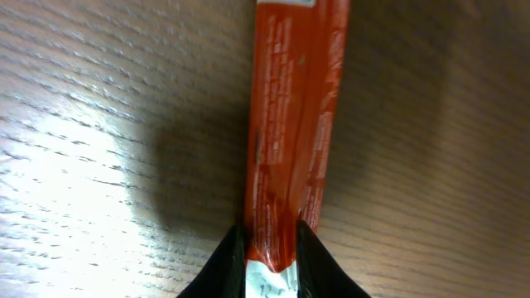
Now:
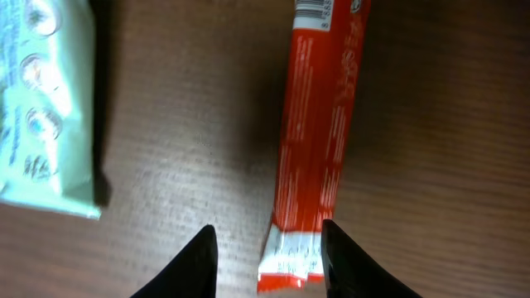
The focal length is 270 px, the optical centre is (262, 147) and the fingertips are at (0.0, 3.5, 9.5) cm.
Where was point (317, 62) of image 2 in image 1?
[299, 53]
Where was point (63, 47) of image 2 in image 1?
out of view
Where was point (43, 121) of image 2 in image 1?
out of view
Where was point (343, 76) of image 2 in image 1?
[330, 71]
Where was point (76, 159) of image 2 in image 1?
out of view
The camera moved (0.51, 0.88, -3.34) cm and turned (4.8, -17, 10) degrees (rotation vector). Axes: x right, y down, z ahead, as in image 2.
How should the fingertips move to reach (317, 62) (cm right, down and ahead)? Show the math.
In image 1: (299, 53)
Lens distortion: small
With the camera's turn undone = (299, 53) rotated by (-4.8, 17, -10) degrees = (367, 59)
Parallax in x = 367 - 317 = 50 px
Pixels from centre = 367 - 262 = 105 px
Depth = (focal length * move right - pixels from centre * move ahead) / parallax = (270 * 0.51 - 105 * (-3.34)) / 50 = (137.7 - (-350.7)) / 50 = 488.4 / 50 = 9.8 cm
Right of the camera = (x - centre x) * depth / focal length = (317 - 262) * 9.8 / 270 = 2.0 cm
Down from the camera = (y - centre y) * depth / focal length = (62 - 147) * 9.8 / 270 = -3.1 cm
From the fingertips = (right, down, depth) - fingertips = (2.0, -3.1, 9.8) - (0.0, 3.5, 9.5) = (2.0, -6.6, 0.3) cm
Between the fingers? no
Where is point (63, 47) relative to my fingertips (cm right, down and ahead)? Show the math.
In image 1: out of view, so can't triangulate
Estimated depth ~ 9.0 cm
Right of the camera = (x - centre x) * depth / focal length = (63 - 262) * 9.0 / 270 = -6.6 cm
Down from the camera = (y - centre y) * depth / focal length = (47 - 147) * 9.0 / 270 = -3.3 cm
From the fingertips = (right, down, depth) - fingertips = (-6.6, -3.3, 9.0) - (0.0, 3.5, 9.5) = (-6.6, -6.8, -0.5) cm
Between the fingers? no
